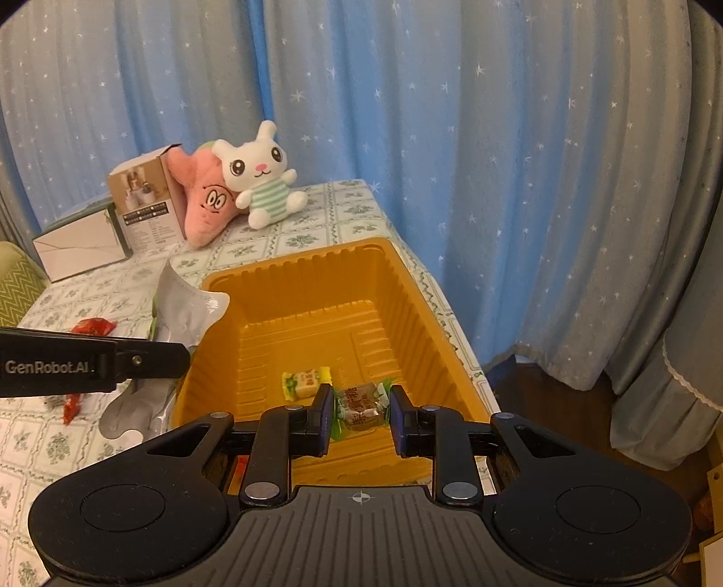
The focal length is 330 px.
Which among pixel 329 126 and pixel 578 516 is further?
pixel 329 126

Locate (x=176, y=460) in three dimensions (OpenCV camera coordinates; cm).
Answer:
(-4.0, 3.2, 6.2)

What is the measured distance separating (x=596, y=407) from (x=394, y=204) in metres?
1.046

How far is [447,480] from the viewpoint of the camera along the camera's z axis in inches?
2.39

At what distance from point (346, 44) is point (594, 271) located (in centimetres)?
91.5

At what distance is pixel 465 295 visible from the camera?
979 millimetres

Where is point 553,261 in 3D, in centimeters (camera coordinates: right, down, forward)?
(59.1, -15.8, 90.9)

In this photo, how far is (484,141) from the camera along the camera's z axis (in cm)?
67.7

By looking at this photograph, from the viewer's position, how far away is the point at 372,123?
2.330ft

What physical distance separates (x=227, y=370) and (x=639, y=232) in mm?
1004

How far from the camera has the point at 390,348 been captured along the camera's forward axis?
1.109 ft

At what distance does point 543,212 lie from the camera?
80.7cm

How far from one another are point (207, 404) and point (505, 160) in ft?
2.528

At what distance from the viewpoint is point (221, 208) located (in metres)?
0.578

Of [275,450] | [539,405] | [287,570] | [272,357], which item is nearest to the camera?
[287,570]

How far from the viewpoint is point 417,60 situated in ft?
1.953

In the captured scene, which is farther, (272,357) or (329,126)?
(329,126)

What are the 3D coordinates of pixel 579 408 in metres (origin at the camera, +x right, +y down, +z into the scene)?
(0.817, 0.359, 1.038)

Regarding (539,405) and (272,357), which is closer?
(272,357)

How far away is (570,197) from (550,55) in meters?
0.391

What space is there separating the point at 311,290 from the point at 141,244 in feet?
1.536

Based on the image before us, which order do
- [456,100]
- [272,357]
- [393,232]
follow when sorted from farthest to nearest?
[456,100] → [393,232] → [272,357]

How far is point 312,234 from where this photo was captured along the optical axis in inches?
21.45
